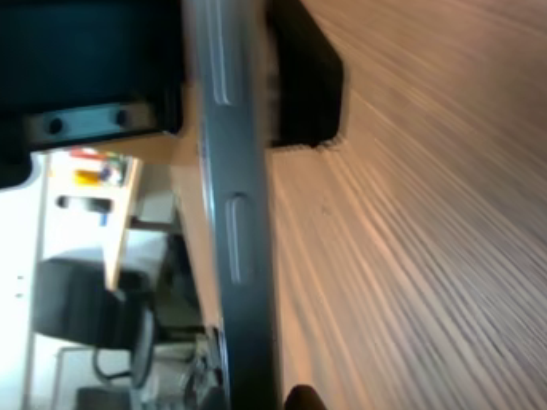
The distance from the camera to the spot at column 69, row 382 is 2.9 m.
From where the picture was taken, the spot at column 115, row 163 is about 2.1 m away.
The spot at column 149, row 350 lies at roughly 2.5 m from the camera.
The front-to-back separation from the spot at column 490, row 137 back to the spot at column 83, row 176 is 2.0 m.
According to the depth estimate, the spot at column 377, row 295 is 0.3 m from the camera.
